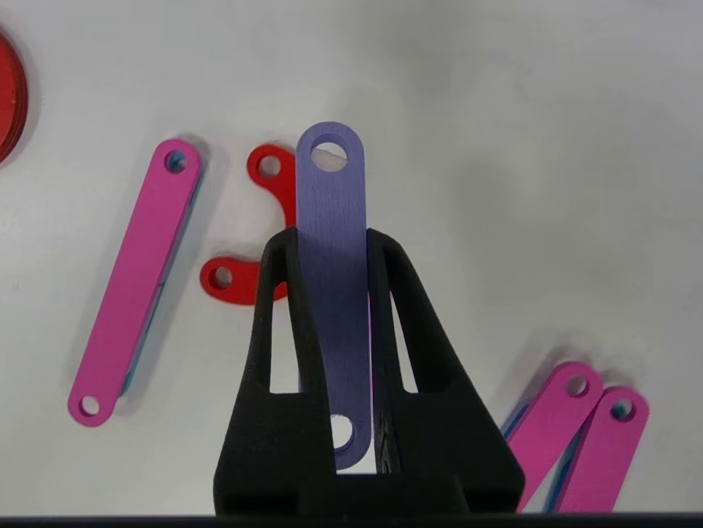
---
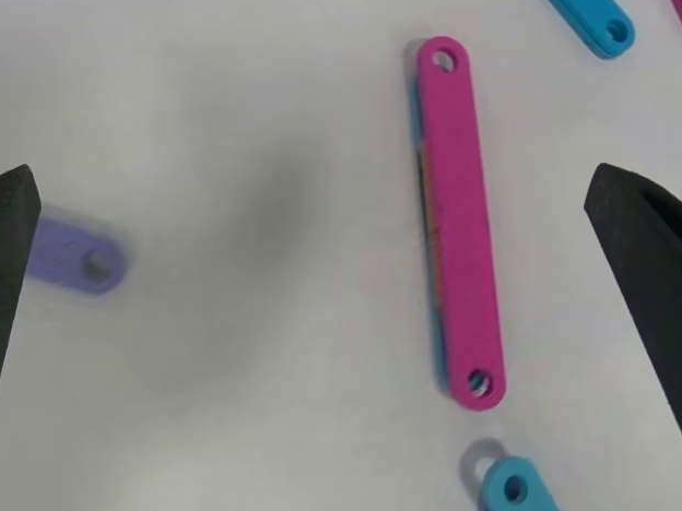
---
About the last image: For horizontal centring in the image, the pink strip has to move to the left.
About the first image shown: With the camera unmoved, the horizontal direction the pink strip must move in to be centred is right.
